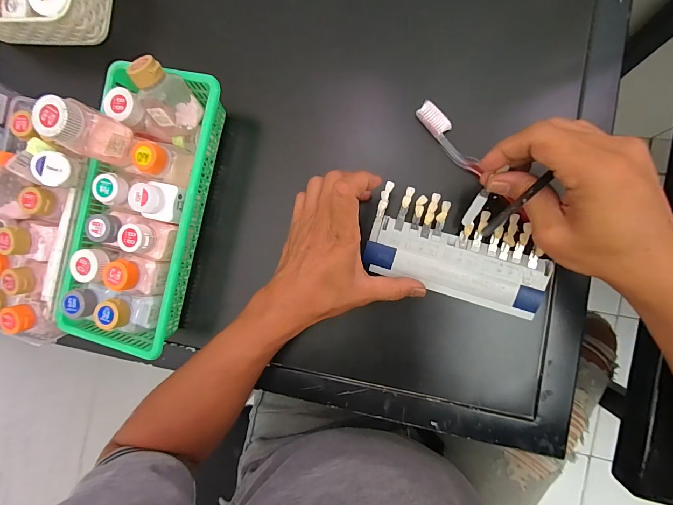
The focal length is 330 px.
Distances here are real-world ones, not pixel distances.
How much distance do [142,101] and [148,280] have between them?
7.41 inches

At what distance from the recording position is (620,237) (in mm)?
207

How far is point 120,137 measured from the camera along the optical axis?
1.069ft

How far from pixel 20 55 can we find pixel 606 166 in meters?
0.715

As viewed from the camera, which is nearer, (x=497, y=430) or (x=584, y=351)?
(x=497, y=430)

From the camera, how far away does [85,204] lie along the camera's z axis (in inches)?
14.55

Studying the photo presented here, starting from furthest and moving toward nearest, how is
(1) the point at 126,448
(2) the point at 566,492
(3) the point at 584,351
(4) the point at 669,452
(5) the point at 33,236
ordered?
(2) the point at 566,492 → (3) the point at 584,351 → (5) the point at 33,236 → (1) the point at 126,448 → (4) the point at 669,452

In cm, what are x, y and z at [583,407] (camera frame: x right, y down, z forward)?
(33.9, 21.3, 45.8)

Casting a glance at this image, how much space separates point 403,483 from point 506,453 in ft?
0.792

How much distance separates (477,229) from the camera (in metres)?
0.327

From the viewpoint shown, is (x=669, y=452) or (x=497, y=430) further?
(x=497, y=430)

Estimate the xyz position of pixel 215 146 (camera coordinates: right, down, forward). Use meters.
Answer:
(-0.141, -0.122, 0.387)

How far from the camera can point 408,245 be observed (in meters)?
0.342

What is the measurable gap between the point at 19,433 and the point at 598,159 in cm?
98.6

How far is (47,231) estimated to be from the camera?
37.7 cm

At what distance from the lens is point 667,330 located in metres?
0.223

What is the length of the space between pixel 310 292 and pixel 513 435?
254 millimetres

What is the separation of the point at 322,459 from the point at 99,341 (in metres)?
0.277

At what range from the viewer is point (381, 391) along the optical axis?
360 millimetres

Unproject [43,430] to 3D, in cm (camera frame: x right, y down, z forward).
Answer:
(-60.8, 36.9, 69.4)

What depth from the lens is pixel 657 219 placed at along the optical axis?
0.208 meters

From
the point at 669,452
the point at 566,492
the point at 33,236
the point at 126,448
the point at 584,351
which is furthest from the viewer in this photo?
the point at 566,492
